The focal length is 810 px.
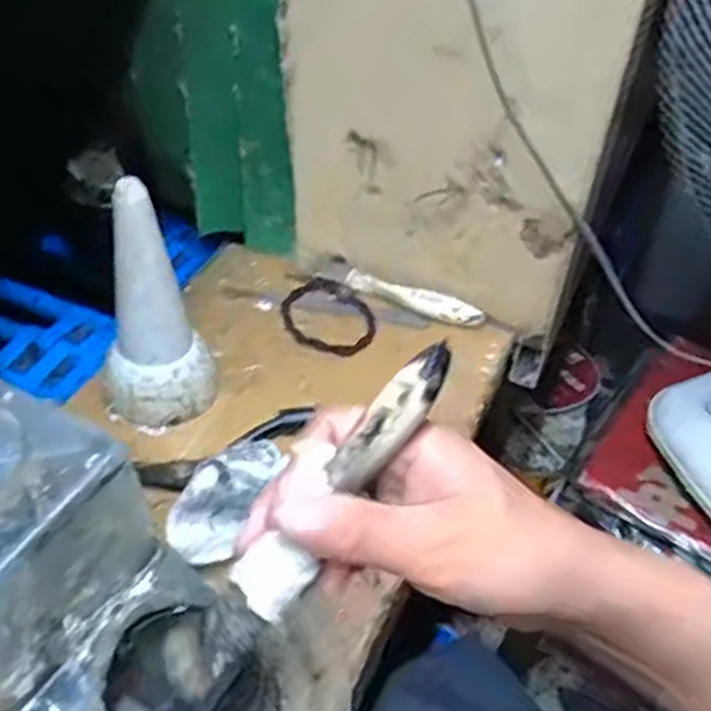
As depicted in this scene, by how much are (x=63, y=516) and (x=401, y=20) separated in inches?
12.76

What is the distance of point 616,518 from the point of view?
0.678 m

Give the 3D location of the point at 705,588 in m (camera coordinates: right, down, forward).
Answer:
(0.129, 0.086, 0.293)

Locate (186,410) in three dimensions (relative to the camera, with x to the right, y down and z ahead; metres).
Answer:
(-0.102, 0.034, 0.493)

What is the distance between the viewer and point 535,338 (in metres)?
0.572

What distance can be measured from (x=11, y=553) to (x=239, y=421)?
0.223 meters

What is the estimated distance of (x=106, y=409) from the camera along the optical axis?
49.9 cm

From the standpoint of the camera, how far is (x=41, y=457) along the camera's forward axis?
1.082 feet

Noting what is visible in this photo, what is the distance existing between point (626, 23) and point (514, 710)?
0.399 meters

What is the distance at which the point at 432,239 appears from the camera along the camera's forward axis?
555 millimetres

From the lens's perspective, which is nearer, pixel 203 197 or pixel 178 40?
pixel 178 40

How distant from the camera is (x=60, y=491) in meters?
0.320

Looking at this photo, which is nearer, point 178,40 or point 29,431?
point 29,431

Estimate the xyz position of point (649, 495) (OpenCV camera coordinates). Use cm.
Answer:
(25.2, 12.0, 68.3)

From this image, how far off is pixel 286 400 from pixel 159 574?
0.168 metres

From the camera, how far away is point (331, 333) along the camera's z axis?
55.7cm

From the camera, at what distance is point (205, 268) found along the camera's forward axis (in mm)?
609

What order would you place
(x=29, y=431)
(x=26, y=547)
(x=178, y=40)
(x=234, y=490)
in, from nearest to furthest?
1. (x=26, y=547)
2. (x=29, y=431)
3. (x=234, y=490)
4. (x=178, y=40)

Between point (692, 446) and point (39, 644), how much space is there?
543mm

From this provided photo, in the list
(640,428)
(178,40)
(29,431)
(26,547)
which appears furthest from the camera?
(640,428)

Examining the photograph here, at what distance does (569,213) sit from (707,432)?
0.974 feet

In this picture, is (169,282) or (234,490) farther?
(169,282)

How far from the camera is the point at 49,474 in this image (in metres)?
0.324
